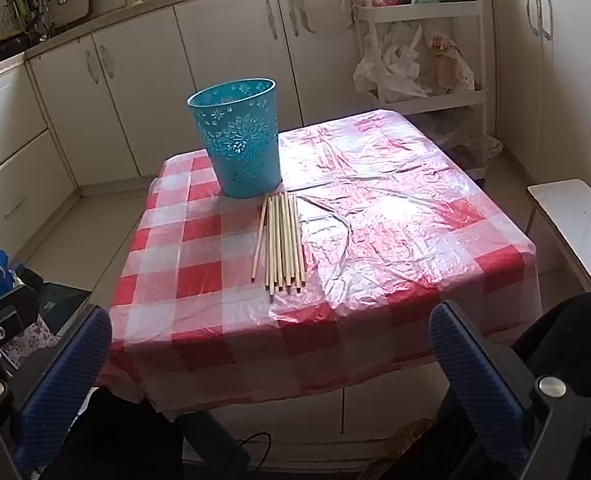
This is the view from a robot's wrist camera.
Can you tell me which is farther away, point (501, 4) or point (361, 410)? Reply in plain English.
Point (501, 4) sits farther back.
Is point (85, 248) out past 300 cm from the camera?
no
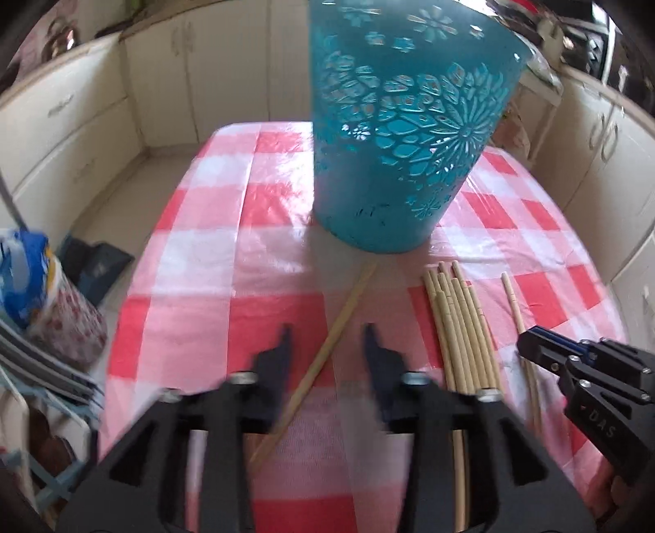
Can you tell me which is farther away, point (540, 285) or point (530, 240)? Reply in plain English.
Point (530, 240) sits farther back.
Is point (518, 394) out past 23 cm from the camera?
no
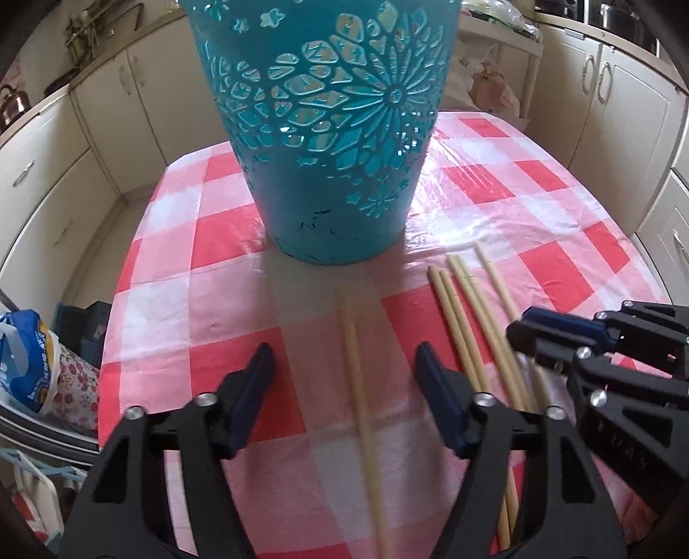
Can you tell me which is farther away, point (472, 465) or point (156, 375)? Reply in plain English.
Point (156, 375) sits farther back.
Is point (199, 350) out past 6.8 cm from the camera?
yes
